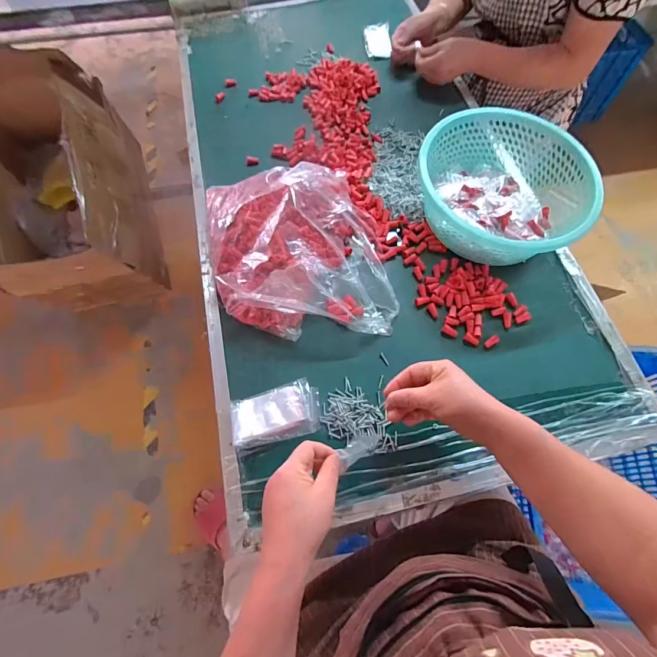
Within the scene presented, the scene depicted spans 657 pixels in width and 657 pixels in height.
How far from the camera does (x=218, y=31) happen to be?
945 mm

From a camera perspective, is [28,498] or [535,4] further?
[28,498]

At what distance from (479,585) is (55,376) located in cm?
154.0

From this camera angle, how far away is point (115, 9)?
3.361 feet

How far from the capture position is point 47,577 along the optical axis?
119.1 cm

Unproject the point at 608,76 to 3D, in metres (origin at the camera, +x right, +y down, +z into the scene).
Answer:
(1.295, -1.162, 1.710)

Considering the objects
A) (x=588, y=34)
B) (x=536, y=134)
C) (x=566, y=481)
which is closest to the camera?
(x=566, y=481)

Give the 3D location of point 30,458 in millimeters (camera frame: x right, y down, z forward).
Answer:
(-1006, 443, 1291)

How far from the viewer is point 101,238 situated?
1.050 metres

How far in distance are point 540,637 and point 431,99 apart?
0.931m

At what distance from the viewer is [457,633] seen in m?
0.299

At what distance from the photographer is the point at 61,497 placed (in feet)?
4.252

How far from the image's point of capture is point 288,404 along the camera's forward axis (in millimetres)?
514

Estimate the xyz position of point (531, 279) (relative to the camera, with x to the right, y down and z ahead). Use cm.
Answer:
(33.6, -8.0, 61.0)

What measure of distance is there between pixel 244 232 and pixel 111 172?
0.885 meters

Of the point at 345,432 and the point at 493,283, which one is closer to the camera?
the point at 345,432

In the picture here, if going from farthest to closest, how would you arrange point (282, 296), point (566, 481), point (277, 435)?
point (282, 296), point (277, 435), point (566, 481)

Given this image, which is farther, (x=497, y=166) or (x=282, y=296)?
(x=497, y=166)

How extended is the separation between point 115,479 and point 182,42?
137.5 cm

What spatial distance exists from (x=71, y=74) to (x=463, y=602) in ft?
5.086

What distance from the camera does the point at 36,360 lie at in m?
1.373

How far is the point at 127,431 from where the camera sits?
1439 millimetres

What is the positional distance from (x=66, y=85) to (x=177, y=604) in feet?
4.995
